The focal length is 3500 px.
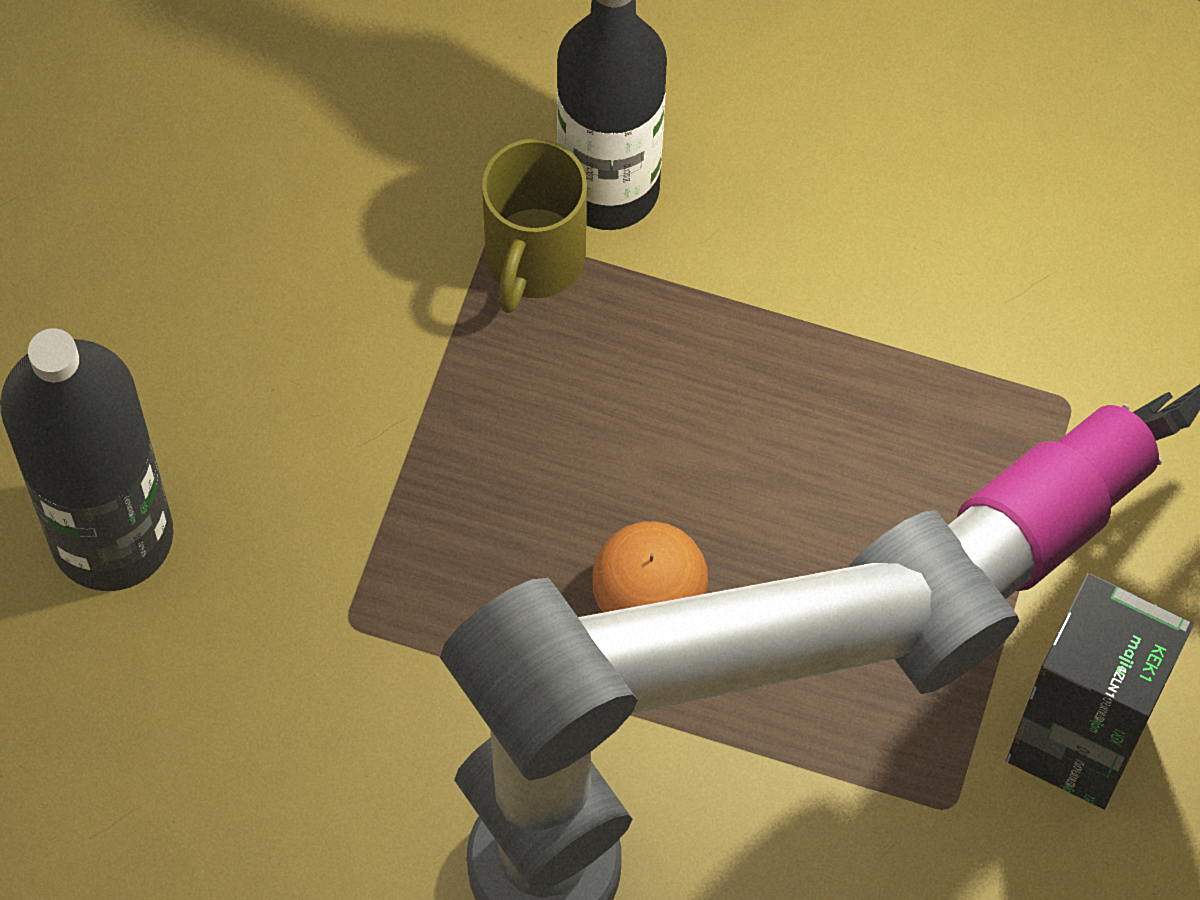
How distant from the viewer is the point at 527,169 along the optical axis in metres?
2.513

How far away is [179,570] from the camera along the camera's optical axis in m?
2.464

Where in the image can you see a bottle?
(87, 461)

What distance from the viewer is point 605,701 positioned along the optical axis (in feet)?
6.487

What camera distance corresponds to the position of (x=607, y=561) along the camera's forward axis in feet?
7.878

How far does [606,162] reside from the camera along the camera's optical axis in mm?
2473

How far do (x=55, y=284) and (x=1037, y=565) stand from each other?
769 mm

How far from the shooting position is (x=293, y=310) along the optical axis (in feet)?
8.344

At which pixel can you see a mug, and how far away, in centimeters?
[534,220], 256.8 centimeters

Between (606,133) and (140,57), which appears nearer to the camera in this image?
(606,133)

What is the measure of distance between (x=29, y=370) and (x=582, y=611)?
0.453m

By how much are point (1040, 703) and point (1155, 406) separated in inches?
9.33

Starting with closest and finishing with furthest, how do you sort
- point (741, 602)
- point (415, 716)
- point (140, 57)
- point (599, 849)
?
point (741, 602) < point (599, 849) < point (415, 716) < point (140, 57)

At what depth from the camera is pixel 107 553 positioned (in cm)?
239.2

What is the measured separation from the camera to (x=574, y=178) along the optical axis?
2495 mm

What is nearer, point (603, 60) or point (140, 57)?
point (603, 60)

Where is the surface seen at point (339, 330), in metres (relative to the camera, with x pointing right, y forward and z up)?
(-0.189, 2.538, 0.087)

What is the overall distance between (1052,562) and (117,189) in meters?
0.772

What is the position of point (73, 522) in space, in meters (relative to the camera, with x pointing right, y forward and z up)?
(-0.352, 2.338, -0.048)
